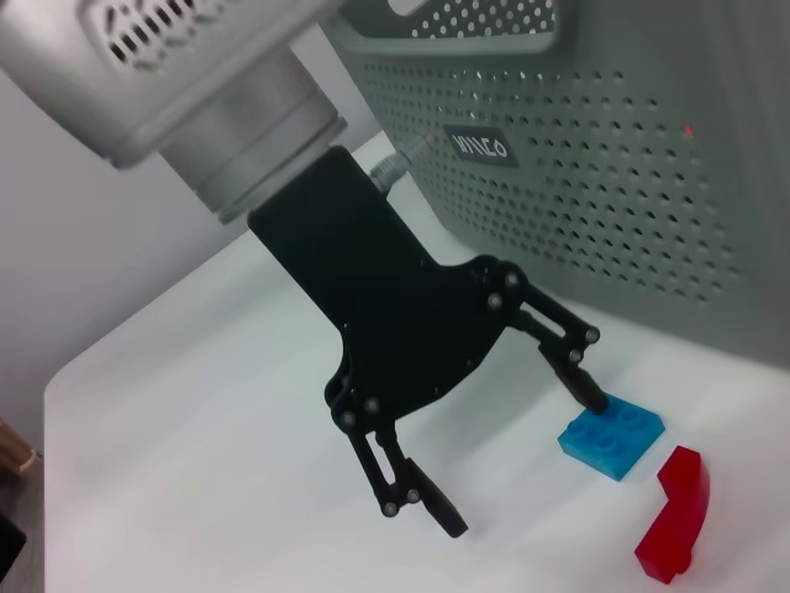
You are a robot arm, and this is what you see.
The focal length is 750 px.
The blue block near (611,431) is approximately 3.1 centimetres in width.
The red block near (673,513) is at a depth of 26.8 centimetres.
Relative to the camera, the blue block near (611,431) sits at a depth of 31.2 centimetres.
